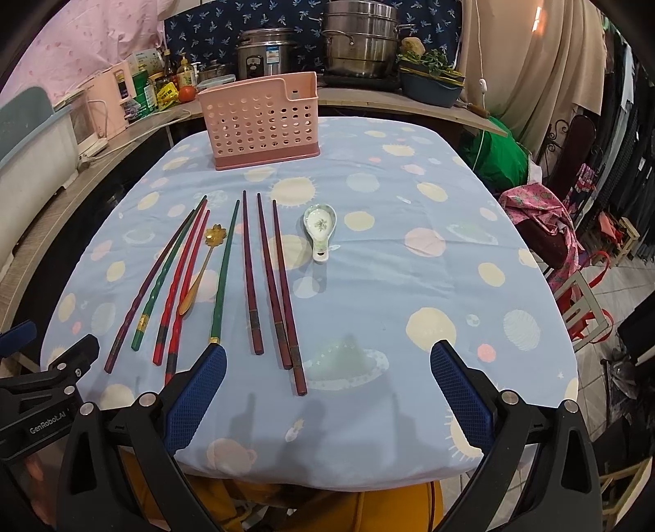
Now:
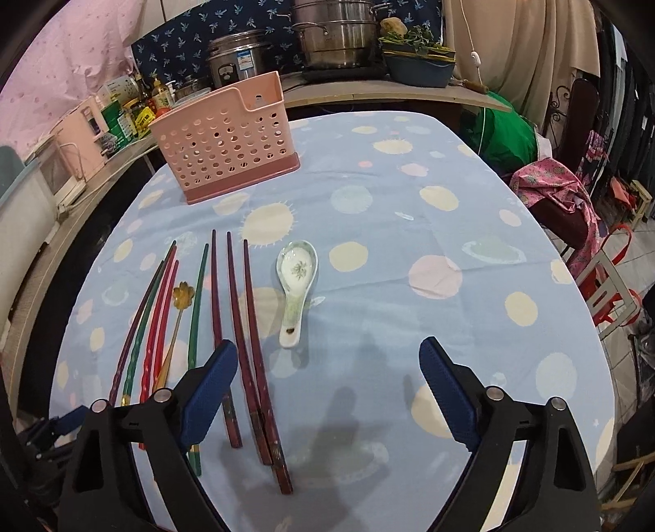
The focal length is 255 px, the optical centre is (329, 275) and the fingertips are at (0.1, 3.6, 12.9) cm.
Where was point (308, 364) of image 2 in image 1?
[326, 289]
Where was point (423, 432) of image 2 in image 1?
[416, 347]
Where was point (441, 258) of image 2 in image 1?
[430, 230]
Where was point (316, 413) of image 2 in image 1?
[330, 325]
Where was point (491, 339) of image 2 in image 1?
[467, 290]
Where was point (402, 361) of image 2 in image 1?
[400, 295]
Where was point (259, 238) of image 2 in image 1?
[285, 201]
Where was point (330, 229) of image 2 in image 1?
[345, 200]
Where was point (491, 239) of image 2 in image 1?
[471, 225]
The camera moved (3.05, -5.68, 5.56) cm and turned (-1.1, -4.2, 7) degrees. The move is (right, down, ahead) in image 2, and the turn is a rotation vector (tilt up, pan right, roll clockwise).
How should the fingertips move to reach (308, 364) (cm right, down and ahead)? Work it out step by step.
Match in image 1: (326, 289)
Lens distortion: small
Corrected for the turn = (326, 289) rotated by (1.1, 4.2, -7) degrees = (346, 283)
Parallax in y = 283 - 364 = -81 px
Pixels from centre = 283 - 275 = 8 px
Depth = (focal length * move down - pixels from centre * move ahead) / parallax = (255 * (-5.68) - 8 * 5.56) / (-81) = (-1448.4 - 44.48) / (-81) = -1492.88 / (-81) = 18.4 cm
Right of the camera ~ -1.6 cm
Down from the camera ~ 6.8 cm
From the fingertips = (right, down, depth) - fingertips = (-1.6, 6.8, 18.4) - (0.1, 3.6, 12.9) = (-1.7, 3.2, 5.5) cm
If I closed now, would that point be between the fingertips? no
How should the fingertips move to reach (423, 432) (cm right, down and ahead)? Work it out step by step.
Match in image 1: (416, 347)
Lens distortion: too large to triangulate
Depth by eye ~ 13.5 cm
Right of the camera ~ 6.2 cm
Down from the camera ~ 10.3 cm
From the fingertips = (right, down, depth) - fingertips = (6.2, 10.3, 13.5) - (0.1, 3.6, 12.9) = (6.1, 6.7, 0.6) cm
If I closed now, would that point be between the fingertips? no
